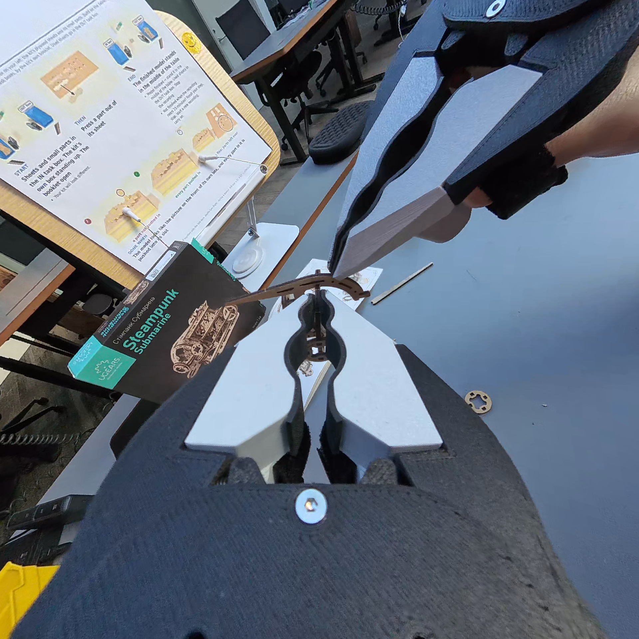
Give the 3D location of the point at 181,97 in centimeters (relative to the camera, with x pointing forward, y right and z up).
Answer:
(37.4, -19.2, 31.0)

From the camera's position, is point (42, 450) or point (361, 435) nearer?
point (361, 435)

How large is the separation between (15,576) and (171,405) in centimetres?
41.7

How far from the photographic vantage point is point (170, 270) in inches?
12.65

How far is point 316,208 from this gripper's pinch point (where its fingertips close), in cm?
46.7

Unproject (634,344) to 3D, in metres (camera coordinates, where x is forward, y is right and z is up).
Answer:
(0.229, 0.269, -0.022)

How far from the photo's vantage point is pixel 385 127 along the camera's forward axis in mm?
127

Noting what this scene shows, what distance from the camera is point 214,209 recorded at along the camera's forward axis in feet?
1.326

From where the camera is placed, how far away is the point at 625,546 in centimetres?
17.9

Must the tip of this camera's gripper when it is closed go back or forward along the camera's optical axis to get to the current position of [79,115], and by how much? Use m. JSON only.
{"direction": "forward", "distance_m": 0.166}

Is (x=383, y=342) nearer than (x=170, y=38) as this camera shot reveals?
Yes

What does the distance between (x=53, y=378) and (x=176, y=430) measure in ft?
6.943

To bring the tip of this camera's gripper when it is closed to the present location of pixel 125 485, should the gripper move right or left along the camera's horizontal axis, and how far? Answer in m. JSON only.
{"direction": "left", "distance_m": 0.041}

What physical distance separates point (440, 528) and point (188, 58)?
555mm

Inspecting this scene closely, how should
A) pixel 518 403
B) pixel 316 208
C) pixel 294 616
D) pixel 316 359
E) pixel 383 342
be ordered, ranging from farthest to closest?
pixel 316 208, pixel 518 403, pixel 316 359, pixel 383 342, pixel 294 616

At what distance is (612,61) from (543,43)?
2.3cm

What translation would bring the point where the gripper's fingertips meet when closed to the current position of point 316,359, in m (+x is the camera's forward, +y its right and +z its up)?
(0.004, -0.001, -0.038)

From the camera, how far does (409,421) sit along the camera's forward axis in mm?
70

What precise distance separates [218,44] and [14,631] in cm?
555.7

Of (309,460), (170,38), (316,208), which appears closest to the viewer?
(309,460)

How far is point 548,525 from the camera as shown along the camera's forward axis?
0.198m

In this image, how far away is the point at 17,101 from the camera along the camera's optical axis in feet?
0.959

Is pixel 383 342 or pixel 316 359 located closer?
pixel 383 342

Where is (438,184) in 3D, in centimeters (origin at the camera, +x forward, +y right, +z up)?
(10.3, 4.6, 5.2)

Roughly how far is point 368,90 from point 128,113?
10.731ft

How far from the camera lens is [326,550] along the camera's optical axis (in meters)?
0.045

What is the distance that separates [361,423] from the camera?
0.069 m
